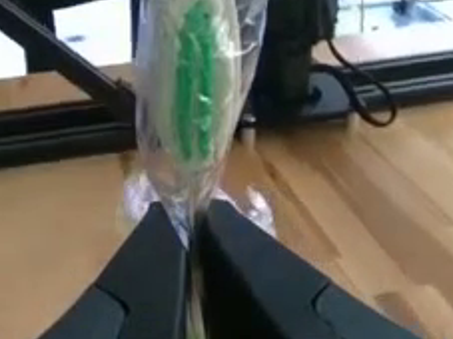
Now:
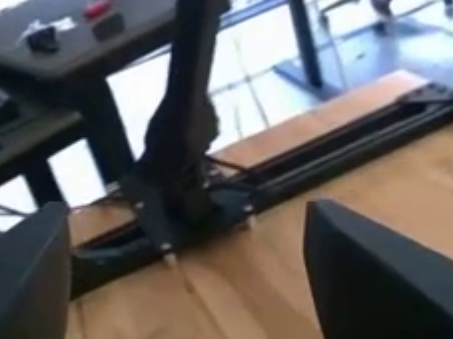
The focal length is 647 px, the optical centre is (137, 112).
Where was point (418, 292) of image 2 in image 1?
on the gripper
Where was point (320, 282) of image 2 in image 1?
on the gripper
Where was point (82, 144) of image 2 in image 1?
[122, 1]
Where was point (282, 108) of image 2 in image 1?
hidden
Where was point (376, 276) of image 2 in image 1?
on the gripper
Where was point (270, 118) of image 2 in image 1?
hidden
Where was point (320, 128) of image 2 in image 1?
[430, 46]
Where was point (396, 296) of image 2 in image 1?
on the gripper
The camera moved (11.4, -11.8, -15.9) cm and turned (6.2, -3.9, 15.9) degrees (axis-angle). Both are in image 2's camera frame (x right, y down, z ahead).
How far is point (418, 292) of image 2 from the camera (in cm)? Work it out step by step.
Match in image 1: it moves with the camera, so can't triangulate
Depth by eye ≈ 7.2 cm
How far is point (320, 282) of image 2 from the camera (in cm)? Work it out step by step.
Match in image 1: it moves with the camera, so can't triangulate
Depth by eye ≈ 9.9 cm
